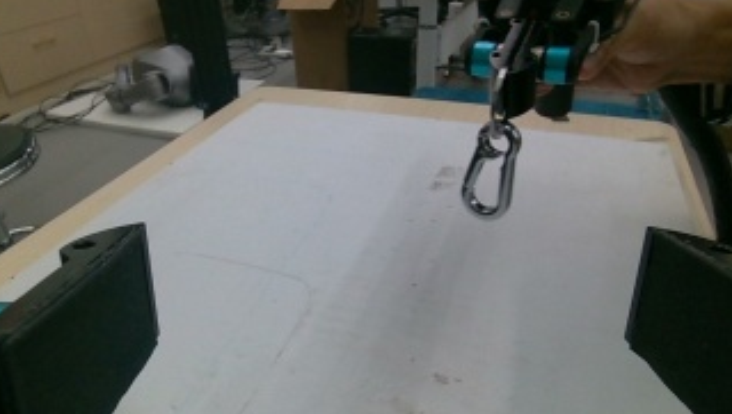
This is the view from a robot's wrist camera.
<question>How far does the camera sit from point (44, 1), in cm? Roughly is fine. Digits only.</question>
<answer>246</answer>
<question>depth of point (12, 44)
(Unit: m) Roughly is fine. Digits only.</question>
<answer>2.36</answer>
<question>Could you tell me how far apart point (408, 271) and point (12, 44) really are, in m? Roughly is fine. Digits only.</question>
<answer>2.80</answer>
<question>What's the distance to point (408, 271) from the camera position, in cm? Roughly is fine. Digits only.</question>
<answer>38</answer>
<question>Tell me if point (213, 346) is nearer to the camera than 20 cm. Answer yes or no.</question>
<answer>No.</answer>
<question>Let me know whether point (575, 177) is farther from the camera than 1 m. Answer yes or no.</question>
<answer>No.</answer>
